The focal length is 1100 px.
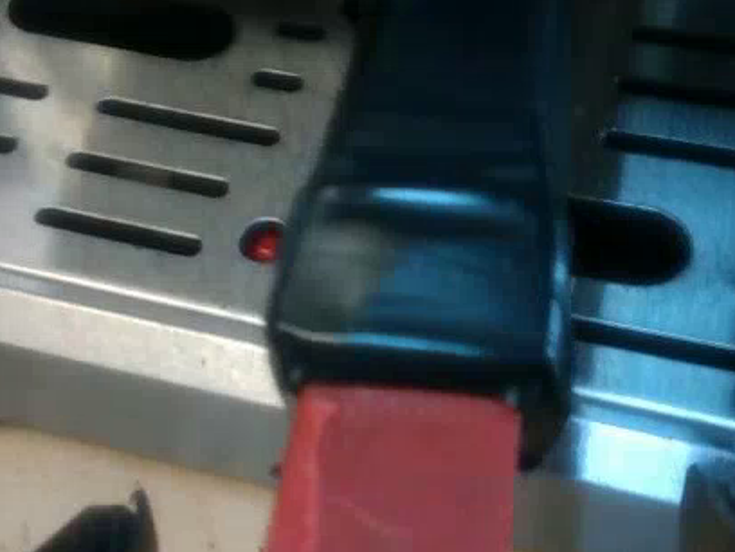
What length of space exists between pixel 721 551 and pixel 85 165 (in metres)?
0.180

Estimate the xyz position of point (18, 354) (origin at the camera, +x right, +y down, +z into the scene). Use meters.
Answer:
(-0.070, 0.016, 0.224)

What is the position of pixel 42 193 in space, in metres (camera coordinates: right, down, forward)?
(-0.069, -0.017, 0.240)

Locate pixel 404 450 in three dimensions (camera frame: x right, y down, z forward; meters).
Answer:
(0.003, 0.016, 0.098)

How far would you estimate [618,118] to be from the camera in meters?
0.235

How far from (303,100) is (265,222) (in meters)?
0.033

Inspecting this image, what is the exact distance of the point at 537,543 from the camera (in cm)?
21.2

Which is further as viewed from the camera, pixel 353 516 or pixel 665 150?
pixel 665 150

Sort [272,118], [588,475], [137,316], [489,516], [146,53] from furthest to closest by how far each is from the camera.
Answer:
1. [146,53]
2. [272,118]
3. [137,316]
4. [588,475]
5. [489,516]

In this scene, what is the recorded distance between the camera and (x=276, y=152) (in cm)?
24.1

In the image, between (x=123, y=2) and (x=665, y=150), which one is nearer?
(x=665, y=150)

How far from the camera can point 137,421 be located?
9.04 inches

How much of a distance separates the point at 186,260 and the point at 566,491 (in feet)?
0.295

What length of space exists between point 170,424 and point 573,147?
102 millimetres

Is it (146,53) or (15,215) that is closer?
(15,215)

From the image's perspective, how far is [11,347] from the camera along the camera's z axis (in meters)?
0.224

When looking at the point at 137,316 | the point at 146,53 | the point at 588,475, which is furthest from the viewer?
the point at 146,53

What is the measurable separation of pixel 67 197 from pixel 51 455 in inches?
2.63

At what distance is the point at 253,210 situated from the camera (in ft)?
0.766

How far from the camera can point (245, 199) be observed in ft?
0.771

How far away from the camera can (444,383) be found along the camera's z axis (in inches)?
3.98

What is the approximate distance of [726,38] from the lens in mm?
244

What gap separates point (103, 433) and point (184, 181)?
57 millimetres
